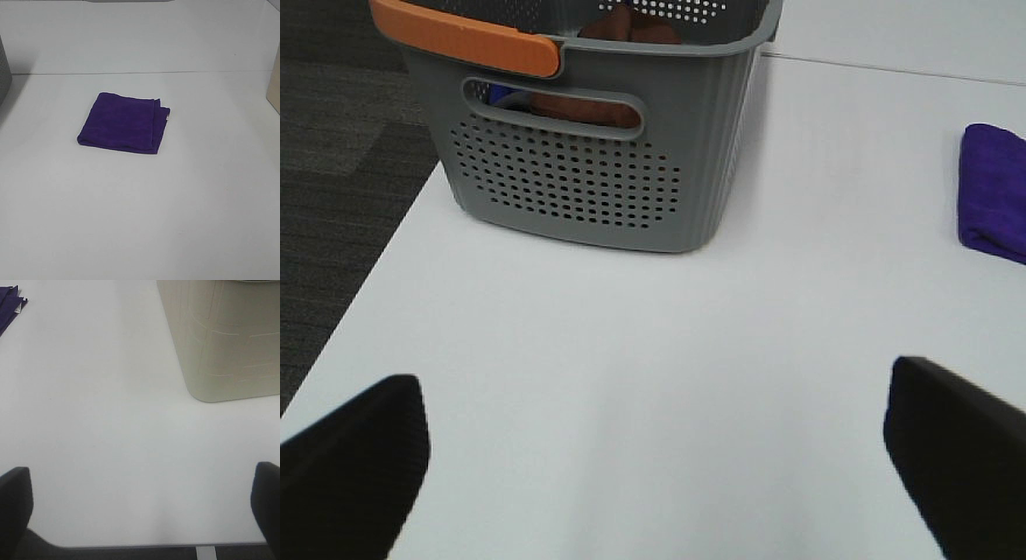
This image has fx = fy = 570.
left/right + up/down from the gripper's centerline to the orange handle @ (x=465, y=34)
left 101 millimeters, up 72 millimeters
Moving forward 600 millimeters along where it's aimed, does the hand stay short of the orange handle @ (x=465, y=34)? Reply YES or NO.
NO
